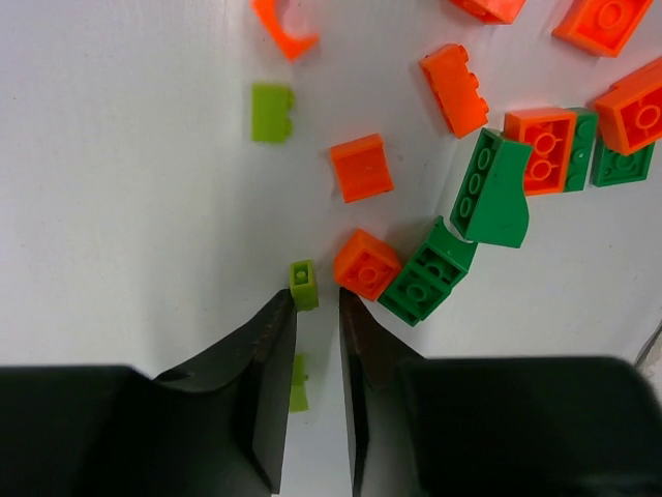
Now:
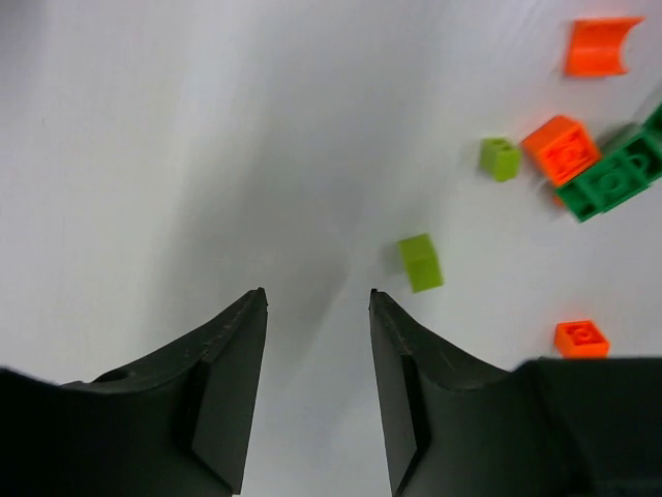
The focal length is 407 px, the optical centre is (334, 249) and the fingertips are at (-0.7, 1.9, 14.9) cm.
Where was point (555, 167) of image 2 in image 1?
[362, 285]
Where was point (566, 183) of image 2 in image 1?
[379, 297]
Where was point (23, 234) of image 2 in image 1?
out of view
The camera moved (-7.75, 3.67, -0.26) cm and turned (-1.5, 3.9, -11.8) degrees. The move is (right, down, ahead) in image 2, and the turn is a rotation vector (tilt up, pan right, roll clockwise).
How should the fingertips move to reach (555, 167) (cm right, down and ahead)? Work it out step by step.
Match in image 1: (362, 285)
Lens distortion: small
Corrected for the turn = (362, 285) rotated by (1.5, -3.9, 11.8) degrees = (328, 276)
Disparity in x = 328 - 555 = -227 px
Pixels from centre = 328 - 334 = -6 px
Depth = (focal length · move right - pixels from centre · move ahead) / disparity = (407 · (-7.75) - (-6) · (-0.26)) / (-227) = (-3154.25 - 1.56) / (-227) = -3155.81 / (-227) = 13.9 cm
Right of the camera = (x - centre x) · depth / focal length = (555 - 334) · 13.9 / 407 = 7.5 cm
Down from the camera = (y - centre y) · depth / focal length = (167 - 249) · 13.9 / 407 = -2.8 cm
From the fingertips = (right, down, depth) - fingertips = (7.5, -2.8, 13.9) - (-0.7, 1.9, 14.9) = (8.2, -4.7, -1.0) cm
If I closed now, would that point be between the fingertips? no
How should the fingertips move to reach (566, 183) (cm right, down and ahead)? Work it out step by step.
Match in image 1: (379, 297)
Lens distortion: small
Corrected for the turn = (379, 297) rotated by (1.5, -3.9, 11.8) degrees = (342, 291)
Disparity in x = 342 - 566 = -224 px
Pixels from centre = 342 - 334 = 8 px
Depth = (focal length · move right - pixels from centre · move ahead) / disparity = (407 · (-7.75) - 8 · (-0.26)) / (-224) = (-3154.25 - (-2.08)) / (-224) = -3152.17 / (-224) = 14.1 cm
Right of the camera = (x - centre x) · depth / focal length = (566 - 334) · 14.1 / 407 = 8.0 cm
Down from the camera = (y - centre y) · depth / focal length = (183 - 249) · 14.1 / 407 = -2.3 cm
From the fingertips = (right, down, depth) - fingertips = (8.0, -2.3, 14.1) - (-0.7, 1.9, 14.9) = (8.7, -4.2, -0.8) cm
If I closed now, would that point be between the fingertips? no
